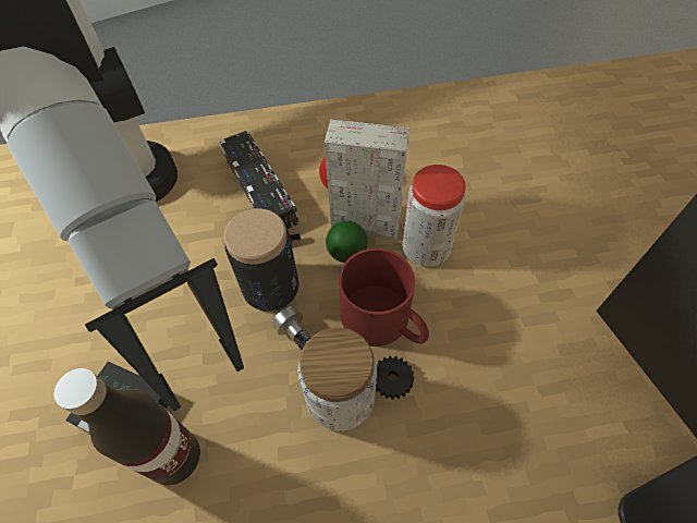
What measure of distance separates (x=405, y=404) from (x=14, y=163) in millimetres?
715

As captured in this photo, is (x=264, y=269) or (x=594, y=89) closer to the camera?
(x=264, y=269)

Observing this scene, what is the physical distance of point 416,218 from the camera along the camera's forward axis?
0.614 metres

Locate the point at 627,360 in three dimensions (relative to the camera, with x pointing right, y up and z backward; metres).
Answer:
(0.339, -0.120, -0.616)

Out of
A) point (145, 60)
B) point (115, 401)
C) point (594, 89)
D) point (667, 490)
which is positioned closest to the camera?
point (115, 401)

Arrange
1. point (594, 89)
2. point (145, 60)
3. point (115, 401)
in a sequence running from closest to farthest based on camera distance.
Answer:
point (115, 401) → point (594, 89) → point (145, 60)

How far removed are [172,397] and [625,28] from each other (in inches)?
109.82

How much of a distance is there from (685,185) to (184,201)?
752mm

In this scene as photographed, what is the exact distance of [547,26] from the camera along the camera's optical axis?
7.989 ft

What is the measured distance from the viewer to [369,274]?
2.122 ft

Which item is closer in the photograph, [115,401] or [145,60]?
[115,401]

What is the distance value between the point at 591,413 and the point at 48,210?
0.576 meters

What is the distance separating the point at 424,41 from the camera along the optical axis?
238.8 cm

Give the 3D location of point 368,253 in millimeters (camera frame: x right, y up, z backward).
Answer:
(24, 10, -606)

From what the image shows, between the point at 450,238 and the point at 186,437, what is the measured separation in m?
0.382

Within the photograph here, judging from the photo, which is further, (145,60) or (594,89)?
(145,60)

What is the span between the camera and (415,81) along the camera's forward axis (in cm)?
223.7

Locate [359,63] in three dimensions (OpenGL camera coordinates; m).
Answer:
(0.052, 0.899, -2.310)

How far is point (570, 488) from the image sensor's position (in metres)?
0.540

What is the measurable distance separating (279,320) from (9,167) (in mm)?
542

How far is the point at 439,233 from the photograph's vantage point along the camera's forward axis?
62.3cm

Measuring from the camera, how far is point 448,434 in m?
0.573

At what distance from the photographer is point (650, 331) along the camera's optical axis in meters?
0.498
